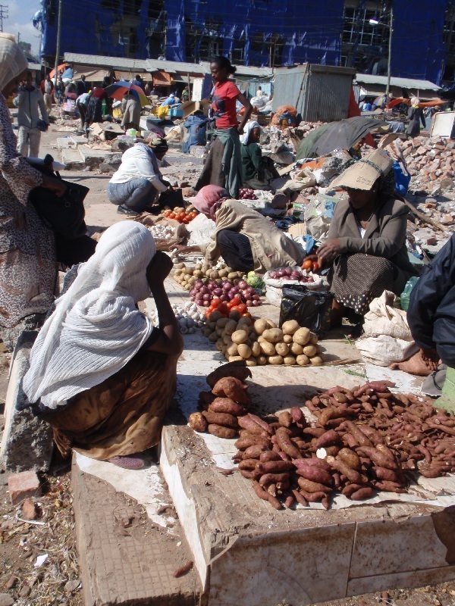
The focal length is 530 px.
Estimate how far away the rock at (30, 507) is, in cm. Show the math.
Edges: (30, 498), (30, 519)
Physical span ≈ 10.9 cm
Span in the image = 519 − 498 = 21 px
Depth = focal length × physical span / span in the image = 530 × 10.9 / 21 = 275.1 cm
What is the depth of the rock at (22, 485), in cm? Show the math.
Edges: (8, 490), (40, 483)
Physical span ≈ 17.3 cm
Span in the image = √((40 − 8)² + (490 − 483)²) = 33 px
Depth = focal length × physical span / span in the image = 530 × 17.3 / 33 = 277.8 cm
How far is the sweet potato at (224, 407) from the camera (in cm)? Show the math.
Edges: (208, 405), (245, 410)
Physical span ≈ 19.4 cm
Span in the image = √((245 − 208)² + (410 − 405)²) = 37 px
Depth = focal length × physical span / span in the image = 530 × 19.4 / 37 = 277.9 cm
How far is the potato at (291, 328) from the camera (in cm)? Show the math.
Edges: (281, 327), (299, 327)
Physical span ≈ 13.4 cm
Span in the image = 299 − 281 = 18 px
Depth = focal length × physical span / span in the image = 530 × 13.4 / 18 = 394.6 cm
